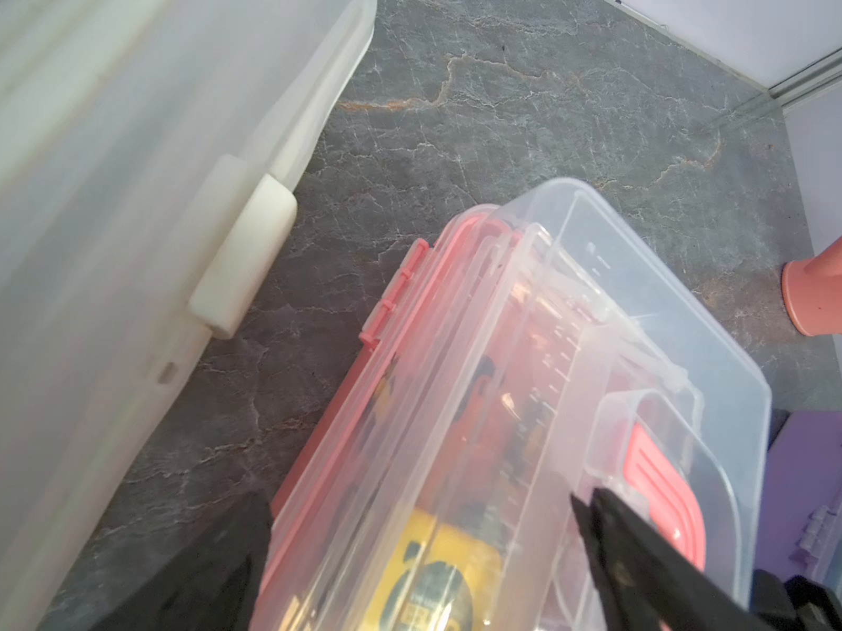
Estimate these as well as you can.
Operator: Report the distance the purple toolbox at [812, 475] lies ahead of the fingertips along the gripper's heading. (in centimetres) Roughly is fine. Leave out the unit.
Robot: 16
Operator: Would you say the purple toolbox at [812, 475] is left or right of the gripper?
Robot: right
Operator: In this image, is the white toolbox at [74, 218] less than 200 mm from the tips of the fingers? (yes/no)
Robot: yes
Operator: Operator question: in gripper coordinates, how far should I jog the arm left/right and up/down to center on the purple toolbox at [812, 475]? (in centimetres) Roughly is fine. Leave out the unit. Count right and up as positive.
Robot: 35, -18
